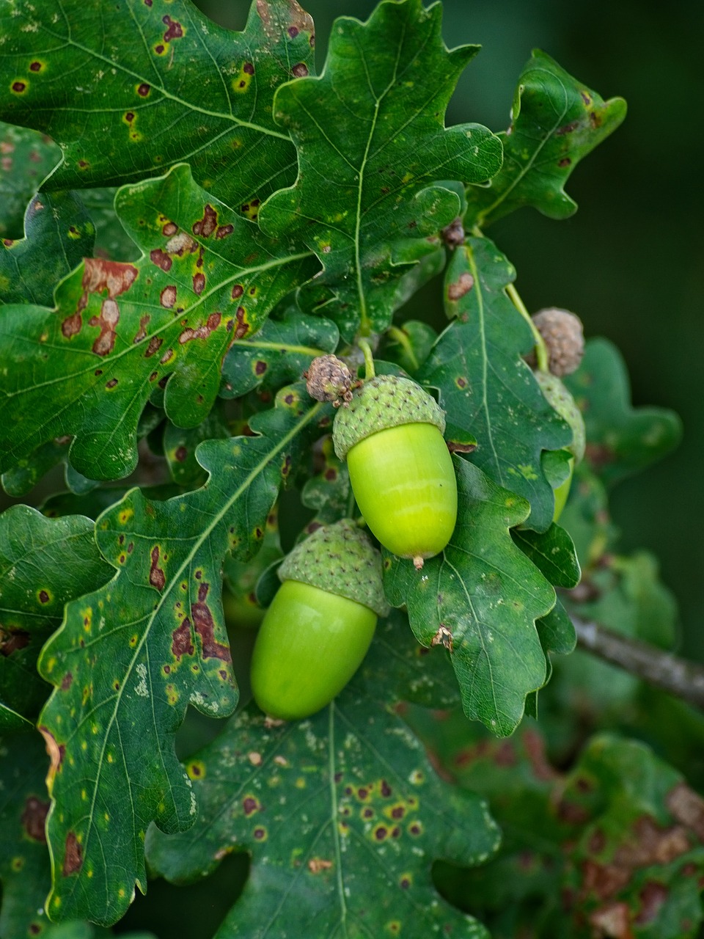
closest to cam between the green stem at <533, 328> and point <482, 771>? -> Pretty sure it's the green stem at <533, 328>.
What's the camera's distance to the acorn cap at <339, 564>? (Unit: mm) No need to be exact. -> Around 206 mm.
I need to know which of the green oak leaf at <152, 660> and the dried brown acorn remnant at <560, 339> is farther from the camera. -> I'd go with the dried brown acorn remnant.
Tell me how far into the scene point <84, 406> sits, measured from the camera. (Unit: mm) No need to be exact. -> About 193 mm from the camera.
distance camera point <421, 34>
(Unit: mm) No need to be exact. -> Approximately 186 mm.
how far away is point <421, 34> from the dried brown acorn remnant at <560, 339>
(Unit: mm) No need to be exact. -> Looks like 65 mm.
